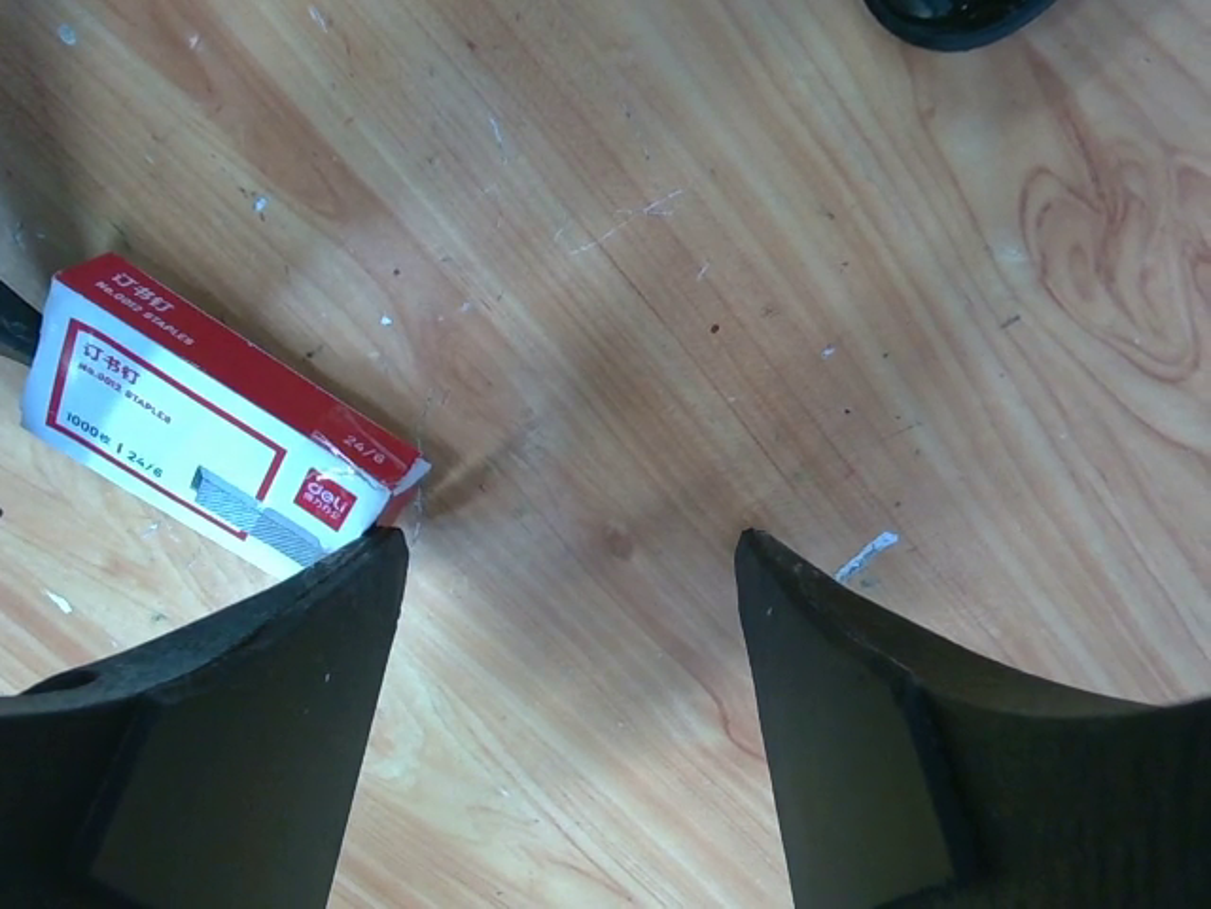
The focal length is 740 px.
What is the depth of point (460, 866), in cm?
20.8
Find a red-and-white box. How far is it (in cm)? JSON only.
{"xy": [144, 387], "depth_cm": 13.2}
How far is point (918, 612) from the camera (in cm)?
15.3
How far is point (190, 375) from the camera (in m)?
0.13
